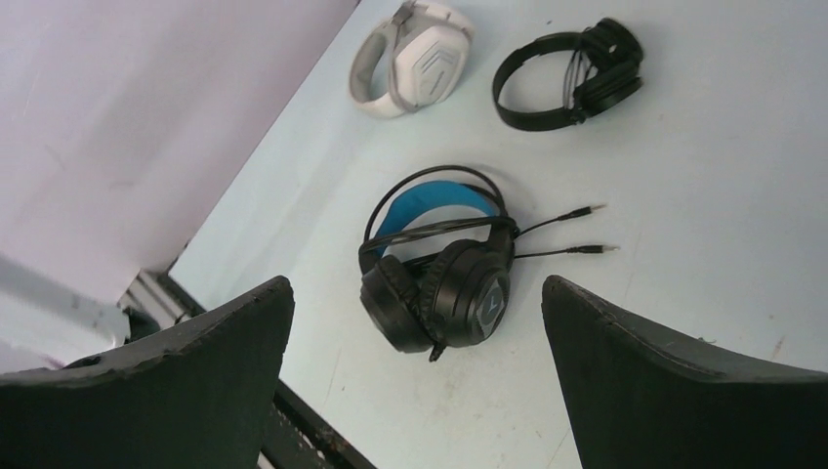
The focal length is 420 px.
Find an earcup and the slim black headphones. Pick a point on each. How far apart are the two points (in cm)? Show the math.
Earcup: pixel (433, 319), depth ~ 36.7 cm
Slim black headphones: pixel (607, 53), depth ~ 44.6 cm
Difference across the image ~ 32.9 cm
Depth difference = 44.6 - 36.7 = 7.9 cm
Total distance = sqrt(difference across the image**2 + depth difference**2) = sqrt(32.9**2 + 7.9**2) = 33.8 cm
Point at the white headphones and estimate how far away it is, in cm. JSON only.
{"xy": [424, 36], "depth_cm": 53.7}
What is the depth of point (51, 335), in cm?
40.0
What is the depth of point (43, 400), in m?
0.05
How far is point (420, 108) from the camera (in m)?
0.63
